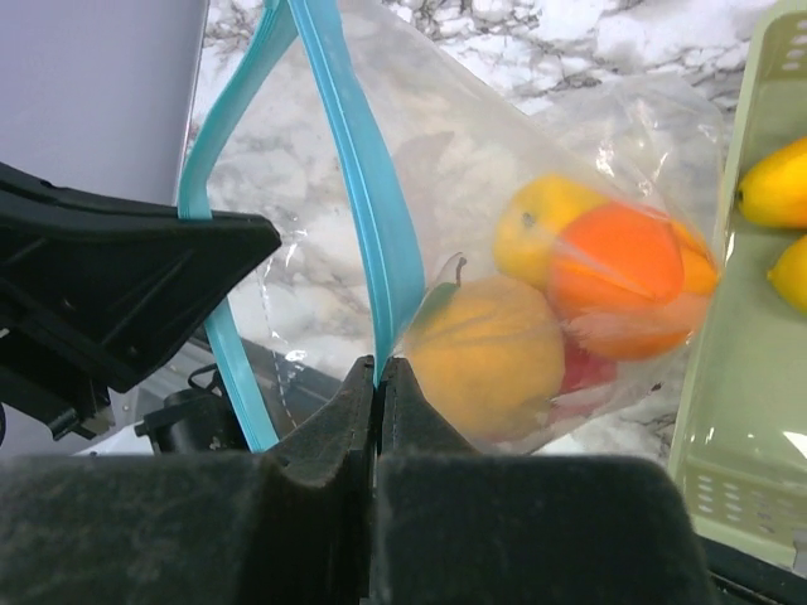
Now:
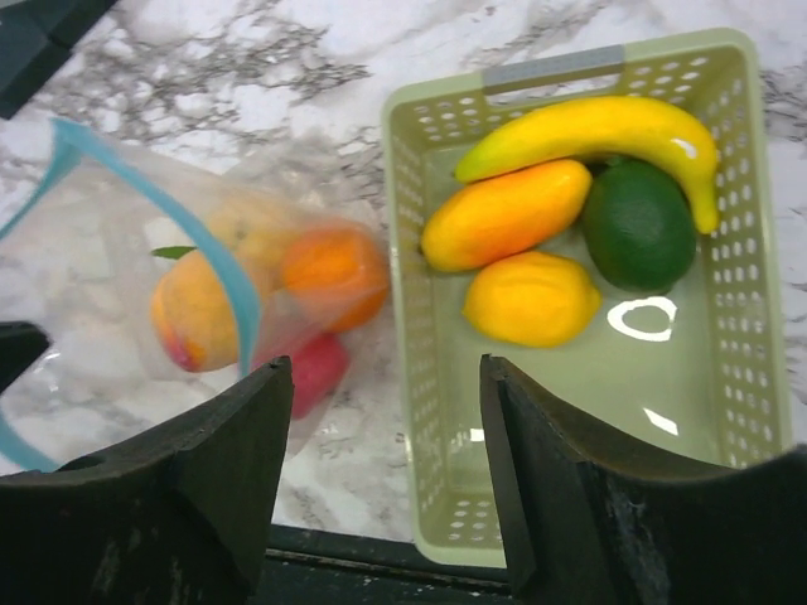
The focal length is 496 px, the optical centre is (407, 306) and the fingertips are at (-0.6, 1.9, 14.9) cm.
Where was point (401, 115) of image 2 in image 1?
[775, 32]
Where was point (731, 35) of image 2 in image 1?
out of view
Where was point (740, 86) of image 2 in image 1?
out of view
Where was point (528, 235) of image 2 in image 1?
out of view
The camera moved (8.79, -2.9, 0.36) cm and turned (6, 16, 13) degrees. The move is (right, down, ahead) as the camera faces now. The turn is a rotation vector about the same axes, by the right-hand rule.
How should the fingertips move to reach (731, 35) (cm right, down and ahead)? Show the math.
In image 1: out of view, so can't triangulate
Depth by eye ≈ 26.0 cm
Right of the camera ≈ 17.3 cm
Down from the camera ≈ -14.4 cm
Offset = (right, down, depth) − fingertips = (17.3, -14.4, 26.0) − (-0.6, 1.9, 14.9) = (17.9, -16.3, 11.1) cm
Would the fingertips close on that exact spot? no
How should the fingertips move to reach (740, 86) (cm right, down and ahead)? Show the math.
In image 1: out of view, so can't triangulate
Depth by eye ≈ 26.7 cm
Right of the camera ≈ 18.2 cm
Down from the camera ≈ -12.0 cm
Offset = (right, down, depth) − fingertips = (18.2, -12.0, 26.7) − (-0.6, 1.9, 14.9) = (18.8, -13.9, 11.8) cm
Would the fingertips close on that exact spot? no
